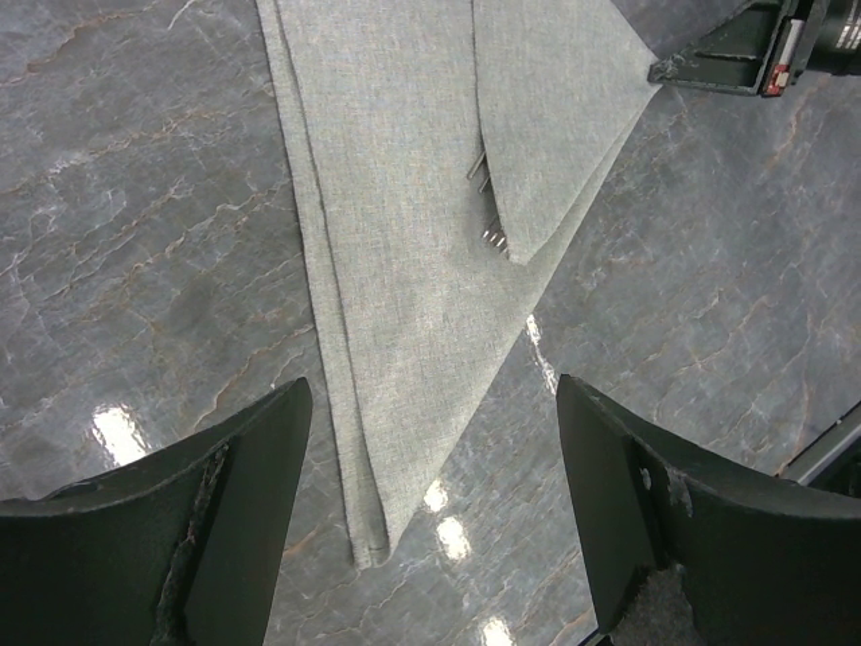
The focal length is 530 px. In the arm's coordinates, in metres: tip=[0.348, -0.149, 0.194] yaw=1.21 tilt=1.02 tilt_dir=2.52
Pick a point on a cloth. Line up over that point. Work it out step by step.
Cloth: pixel (393, 90)
Spot straight below the gripper: (315, 380)
Offset right in the image ~ 0.045 m
Offset up in the image ~ 0.188 m
Image right, in the arm's axes = (cos(yaw), sin(yaw)) = (cos(1.21), sin(1.21)) = (0.353, 0.936)
Image up, in the arm's axes = (-sin(yaw), cos(yaw)) = (-0.936, 0.353)
Move = offset right * image right + offset up * image up = 0.045 * (0.353, 0.936) + 0.188 * (-0.936, 0.353) = (-0.160, 0.108) m
Goal = tip + move = (0.348, -0.149) + (-0.160, 0.108) = (0.188, -0.041) m
Length of the move = sqrt((-0.160)**2 + 0.108**2) = 0.193 m
Lined up to begin with (within 0.02 m)? 0.193 >= 0.02, so no
